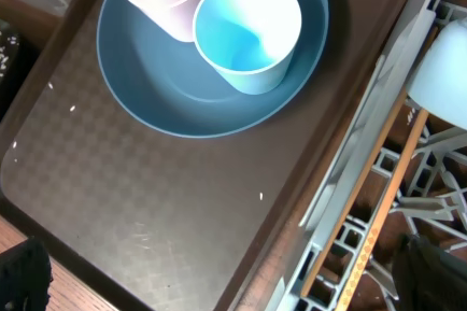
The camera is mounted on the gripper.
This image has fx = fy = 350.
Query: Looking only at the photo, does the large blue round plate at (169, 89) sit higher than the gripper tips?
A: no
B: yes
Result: B
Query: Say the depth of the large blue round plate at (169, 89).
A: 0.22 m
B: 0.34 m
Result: B
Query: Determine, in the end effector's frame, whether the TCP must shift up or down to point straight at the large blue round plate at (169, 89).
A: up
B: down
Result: B
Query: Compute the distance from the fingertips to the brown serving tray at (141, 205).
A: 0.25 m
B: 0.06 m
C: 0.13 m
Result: A
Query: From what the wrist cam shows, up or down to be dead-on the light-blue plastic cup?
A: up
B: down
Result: A
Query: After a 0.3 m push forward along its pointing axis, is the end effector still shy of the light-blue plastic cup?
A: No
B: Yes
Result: A
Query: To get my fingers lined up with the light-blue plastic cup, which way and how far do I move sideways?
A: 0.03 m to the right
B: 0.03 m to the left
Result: A
